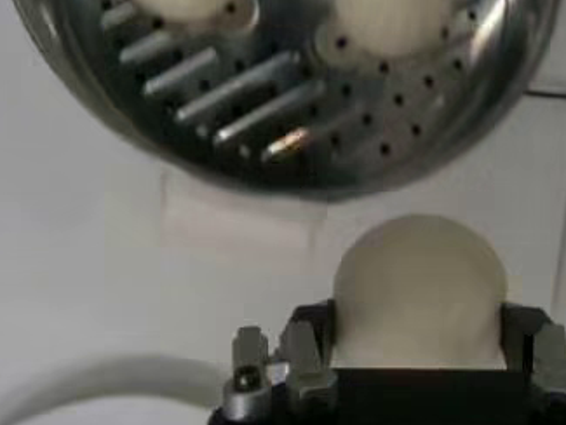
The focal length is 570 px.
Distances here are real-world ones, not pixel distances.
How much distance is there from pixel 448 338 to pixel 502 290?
3.2 centimetres

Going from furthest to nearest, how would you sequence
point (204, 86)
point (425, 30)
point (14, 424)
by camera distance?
point (14, 424), point (204, 86), point (425, 30)

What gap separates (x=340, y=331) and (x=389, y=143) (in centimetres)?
17.0

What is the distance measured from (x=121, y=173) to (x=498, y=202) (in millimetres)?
337

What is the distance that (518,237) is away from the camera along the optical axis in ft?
1.706

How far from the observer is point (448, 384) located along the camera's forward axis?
0.159 m

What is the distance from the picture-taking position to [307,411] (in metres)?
0.155

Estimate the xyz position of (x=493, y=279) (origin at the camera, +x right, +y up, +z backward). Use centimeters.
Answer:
(8.5, -2.7, -22.2)

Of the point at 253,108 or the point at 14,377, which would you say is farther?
the point at 14,377

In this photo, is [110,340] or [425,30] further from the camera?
[110,340]

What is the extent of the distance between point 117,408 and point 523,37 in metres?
0.408

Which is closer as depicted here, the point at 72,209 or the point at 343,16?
the point at 343,16

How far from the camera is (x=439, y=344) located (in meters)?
0.215

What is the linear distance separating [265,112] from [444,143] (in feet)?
0.379

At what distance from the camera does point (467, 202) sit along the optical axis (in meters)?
0.518

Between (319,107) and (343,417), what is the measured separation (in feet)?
0.801

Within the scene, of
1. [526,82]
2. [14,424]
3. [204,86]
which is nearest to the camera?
[526,82]

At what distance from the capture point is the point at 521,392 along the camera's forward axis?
15.2 cm

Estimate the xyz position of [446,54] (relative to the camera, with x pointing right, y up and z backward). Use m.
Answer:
(0.109, 0.106, -0.365)

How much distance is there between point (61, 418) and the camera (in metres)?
0.483

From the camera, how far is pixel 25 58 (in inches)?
19.62

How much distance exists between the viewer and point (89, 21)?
355mm

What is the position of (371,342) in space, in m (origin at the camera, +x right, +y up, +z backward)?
(0.035, -0.051, -0.223)
